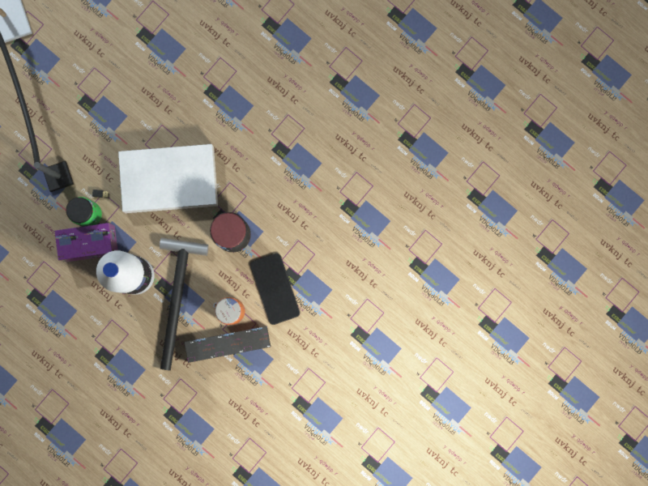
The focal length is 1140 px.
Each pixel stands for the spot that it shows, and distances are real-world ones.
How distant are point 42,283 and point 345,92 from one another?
83.3cm

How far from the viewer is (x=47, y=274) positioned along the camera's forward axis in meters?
2.650

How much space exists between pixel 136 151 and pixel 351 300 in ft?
1.973

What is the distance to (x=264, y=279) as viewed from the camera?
2640 mm

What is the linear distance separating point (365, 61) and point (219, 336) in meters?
0.727

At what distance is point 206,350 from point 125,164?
467 mm

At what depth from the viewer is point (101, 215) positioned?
2.652 meters

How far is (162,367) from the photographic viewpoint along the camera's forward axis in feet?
8.568

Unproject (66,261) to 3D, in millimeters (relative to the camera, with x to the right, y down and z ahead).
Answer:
(-592, 42, 2631)

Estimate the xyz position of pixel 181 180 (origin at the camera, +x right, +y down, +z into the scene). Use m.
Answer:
(-0.326, -0.144, 2.620)

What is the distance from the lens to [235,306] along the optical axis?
2530 millimetres

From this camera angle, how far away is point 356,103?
2675 millimetres

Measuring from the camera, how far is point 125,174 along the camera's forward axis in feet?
8.598

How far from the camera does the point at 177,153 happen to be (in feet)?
8.608
